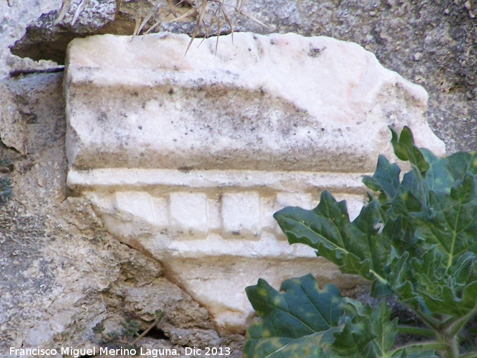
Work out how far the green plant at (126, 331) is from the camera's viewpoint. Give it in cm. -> It's roughly 78.5 centimetres from the lens.
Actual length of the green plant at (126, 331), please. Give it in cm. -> Approximately 6.3 centimetres.
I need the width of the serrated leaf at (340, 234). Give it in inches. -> Around 2.7 inches across.
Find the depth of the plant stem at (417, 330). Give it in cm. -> About 75.0 centimetres.
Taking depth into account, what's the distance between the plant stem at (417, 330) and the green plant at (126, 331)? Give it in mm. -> Estimated: 278 millimetres.
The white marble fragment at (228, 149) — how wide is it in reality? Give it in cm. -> About 37.6 centimetres, judging by the image.
